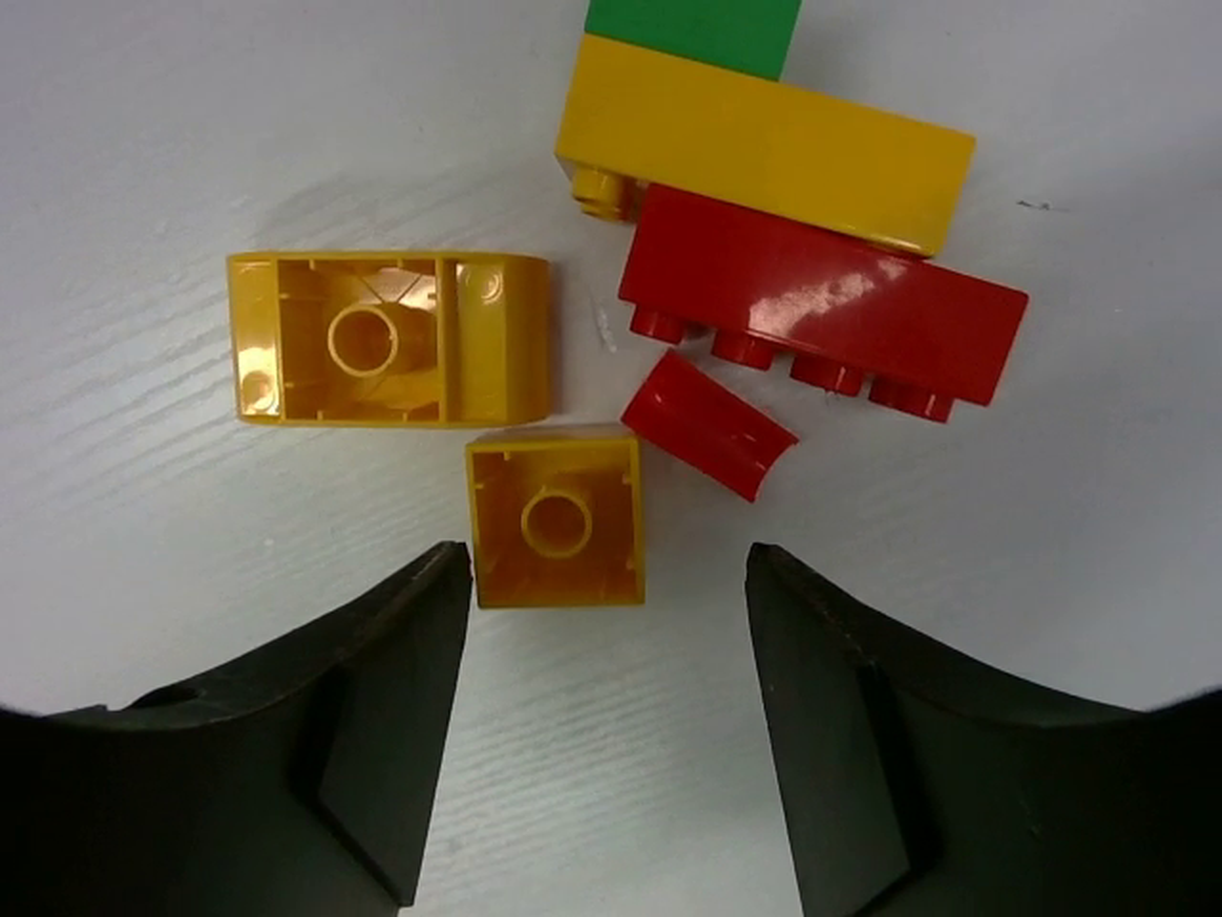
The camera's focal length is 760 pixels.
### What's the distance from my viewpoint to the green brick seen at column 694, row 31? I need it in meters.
approx. 0.113 meters

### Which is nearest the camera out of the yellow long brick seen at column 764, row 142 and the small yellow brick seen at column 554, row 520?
the yellow long brick

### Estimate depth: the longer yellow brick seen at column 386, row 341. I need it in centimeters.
approx. 13.8 centimeters

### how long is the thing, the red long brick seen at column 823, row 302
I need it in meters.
approx. 0.062 meters

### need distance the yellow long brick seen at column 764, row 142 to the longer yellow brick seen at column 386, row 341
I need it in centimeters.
approx. 7.4 centimeters

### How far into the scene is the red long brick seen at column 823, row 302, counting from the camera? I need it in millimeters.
approx. 119 millimeters

